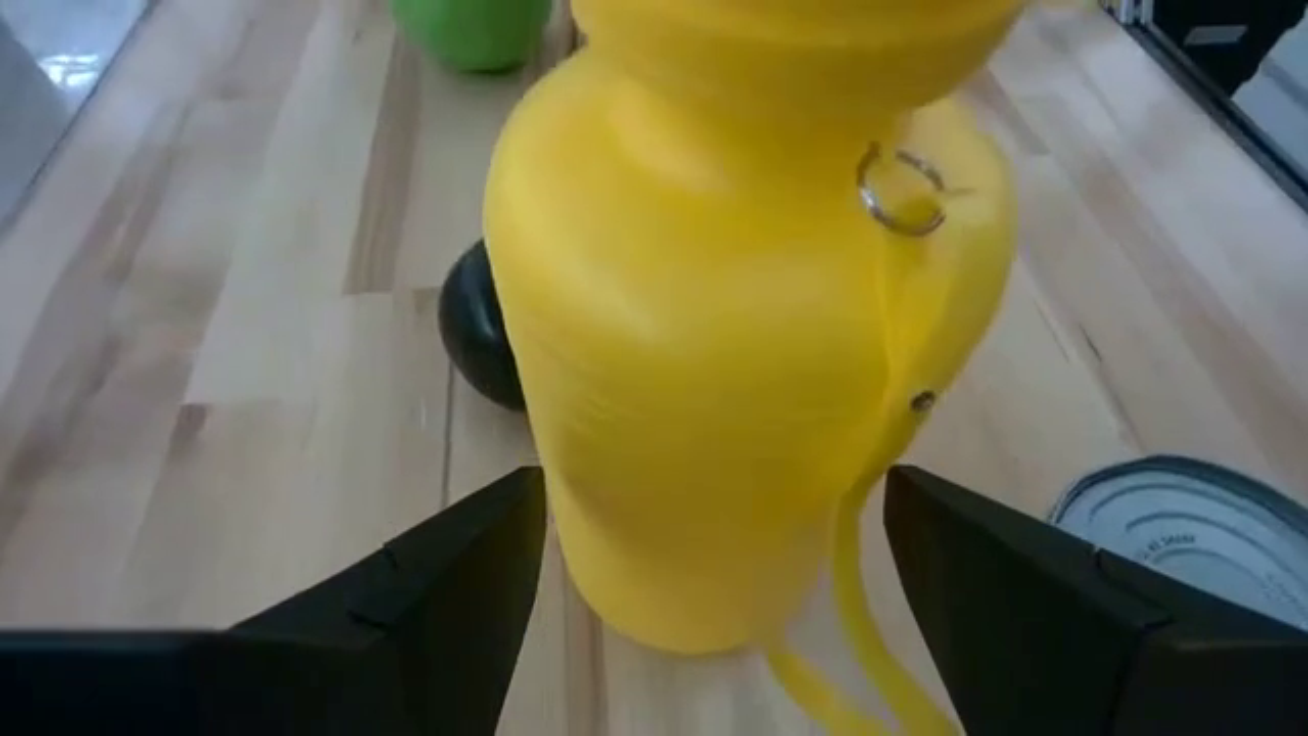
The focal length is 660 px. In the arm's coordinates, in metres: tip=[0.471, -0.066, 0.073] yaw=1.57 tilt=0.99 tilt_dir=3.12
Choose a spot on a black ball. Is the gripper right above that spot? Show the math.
Black ball: pixel (475, 336)
Where the gripper would land: (720, 489)
Offset right in the picture ≈ -0.061 m
Offset up in the picture ≈ 0.070 m
Picture right, in the arm's axes = (cos(yaw), sin(yaw)) = (cos(1.57), sin(1.57)) = (0.001, 1.000)
Picture up, in the arm's axes = (-sin(yaw), cos(yaw)) = (-1.000, 0.001)
Move = offset right * picture right + offset up * picture up = -0.061 * (0.001, 1.000) + 0.070 * (-1.000, 0.001) = (-0.070, -0.061) m
Goal = tip + move = (0.471, -0.066) + (-0.070, -0.061) = (0.401, -0.127) m
Length of the move = sqrt((-0.070)^2 + (-0.061)^2) = 0.093 m
Lined up (within 0.02 m)? 0.093 >= 0.02, so no
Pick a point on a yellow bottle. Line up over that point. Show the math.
Yellow bottle: pixel (751, 201)
Where the gripper would land: (720, 489)
Offset right in the picture ≈ -0.001 m
Offset up in the picture ≈ 0.014 m
Picture right, in the arm's axes = (cos(yaw), sin(yaw)) = (cos(1.57), sin(1.57)) = (0.001, 1.000)
Picture up, in the arm's axes = (-sin(yaw), cos(yaw)) = (-1.000, 0.001)
Move = offset right * picture right + offset up * picture up = -0.001 * (0.001, 1.000) + 0.014 * (-1.000, 0.001) = (-0.014, -0.001) m
Goal = tip + move = (0.471, -0.066) + (-0.014, -0.001) = (0.457, -0.067) m
Length of the move = sqrt((-0.014)^2 + (-0.001)^2) = 0.014 m
Lined up to begin with (within 0.02 m)? 0.014 < 0.02, so yes
